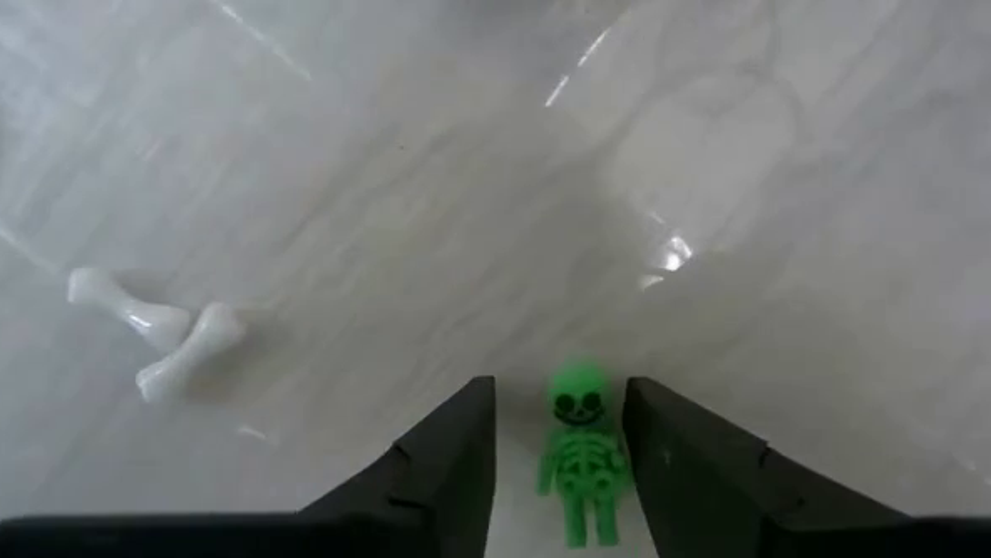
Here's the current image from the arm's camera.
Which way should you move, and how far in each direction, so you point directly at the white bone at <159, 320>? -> 3.3 inches left, then 0.6 inches up
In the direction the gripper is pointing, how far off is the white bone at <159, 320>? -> 0.2 inches
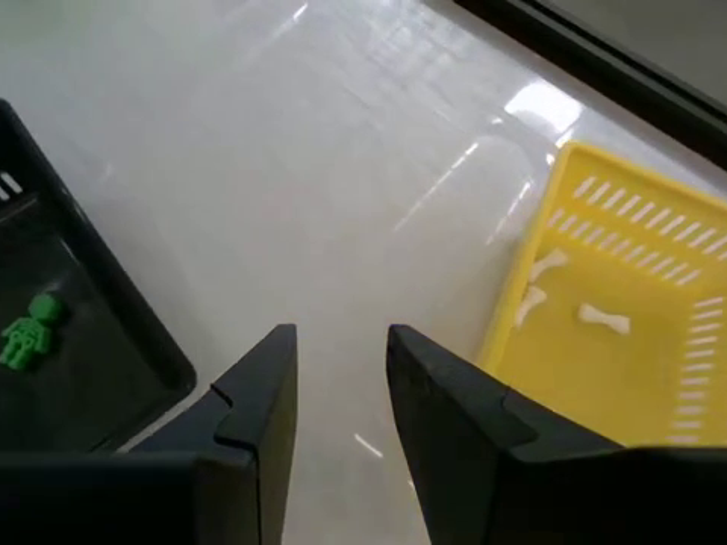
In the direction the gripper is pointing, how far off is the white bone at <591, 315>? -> 4.7 inches
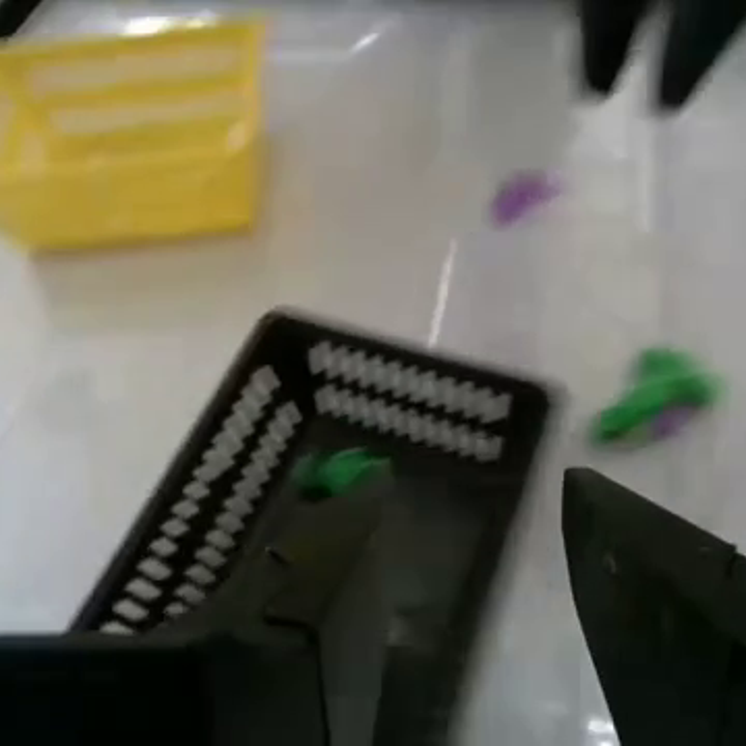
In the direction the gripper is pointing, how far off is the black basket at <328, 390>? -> 5.9 inches
